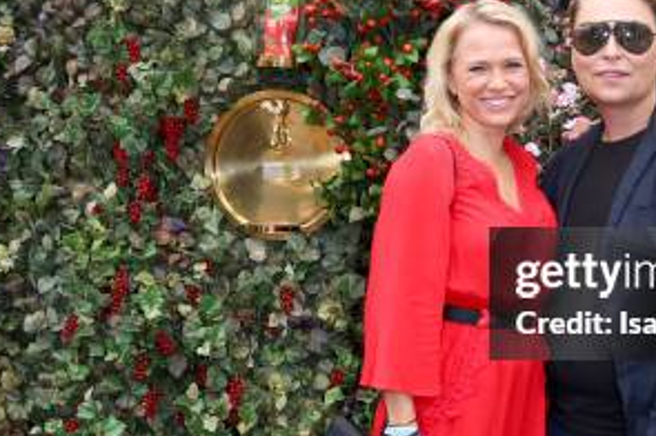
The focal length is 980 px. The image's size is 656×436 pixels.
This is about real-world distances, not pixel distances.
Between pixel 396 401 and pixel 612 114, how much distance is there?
2.94 ft

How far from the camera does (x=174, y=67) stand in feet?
11.2

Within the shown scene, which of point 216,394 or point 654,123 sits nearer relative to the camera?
point 654,123

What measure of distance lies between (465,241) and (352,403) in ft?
3.86

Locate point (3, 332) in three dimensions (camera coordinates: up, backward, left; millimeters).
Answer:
(-419, -3716, 1200)

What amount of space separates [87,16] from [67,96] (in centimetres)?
30

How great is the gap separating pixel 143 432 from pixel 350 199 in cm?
111

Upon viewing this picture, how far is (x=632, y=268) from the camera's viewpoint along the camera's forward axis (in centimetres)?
230

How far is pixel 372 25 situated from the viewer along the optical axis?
3.21 m

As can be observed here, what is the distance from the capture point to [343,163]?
327cm

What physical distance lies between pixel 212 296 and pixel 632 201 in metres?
1.62

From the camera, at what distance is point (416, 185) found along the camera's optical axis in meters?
2.33

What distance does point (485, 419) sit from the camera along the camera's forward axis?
2.40 metres

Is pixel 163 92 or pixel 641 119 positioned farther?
pixel 163 92

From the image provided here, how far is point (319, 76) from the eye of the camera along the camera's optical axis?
339 cm

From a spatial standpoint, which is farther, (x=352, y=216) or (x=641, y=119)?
(x=352, y=216)

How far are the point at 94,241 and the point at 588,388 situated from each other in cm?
183

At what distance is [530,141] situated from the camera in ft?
10.6

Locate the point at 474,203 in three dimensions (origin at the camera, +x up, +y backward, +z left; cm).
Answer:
(4, -239, -36)

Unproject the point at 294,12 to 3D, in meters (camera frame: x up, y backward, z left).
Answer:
(0.69, -3.25, 0.11)

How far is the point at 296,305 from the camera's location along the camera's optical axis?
11.1 feet
